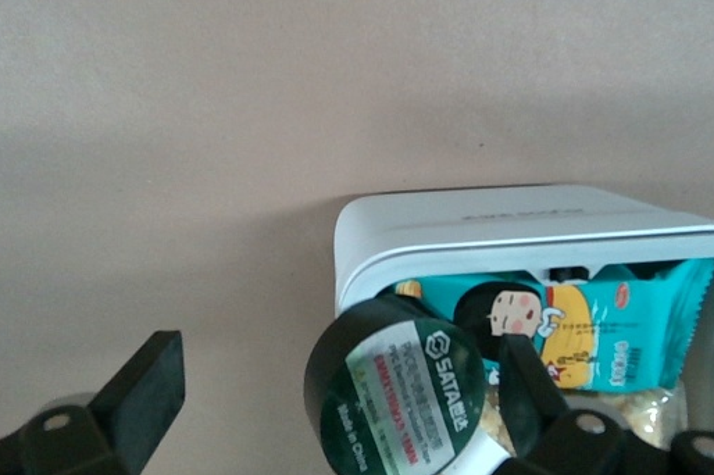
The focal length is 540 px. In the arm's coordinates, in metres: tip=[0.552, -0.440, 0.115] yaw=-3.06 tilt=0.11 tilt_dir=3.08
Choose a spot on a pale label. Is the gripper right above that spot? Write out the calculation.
Pale label: at (399, 388)
Where the gripper would land: (341, 367)
Error right in the image ≈ 0.014 m
Error up in the image ≈ 0.003 m
Image right, in the arm's axes = (cos(yaw), sin(yaw)) = (cos(-3.06), sin(-3.06)) = (-0.997, -0.082)
Image up, in the arm's axes = (-sin(yaw), cos(yaw)) = (0.082, -0.997)
Move = error right · image right + error up · image up = 0.014 · (-0.997, -0.082) + 0.003 · (0.082, -0.997) = (-0.014, -0.004) m
New position = tip + move = (0.552, -0.440) + (-0.014, -0.004) = (0.538, -0.444) m
Distance to move = √((-0.014)² + (-0.004)²) = 0.015 m
Lined up (within 0.02 m)? 0.015 < 0.02, so yes
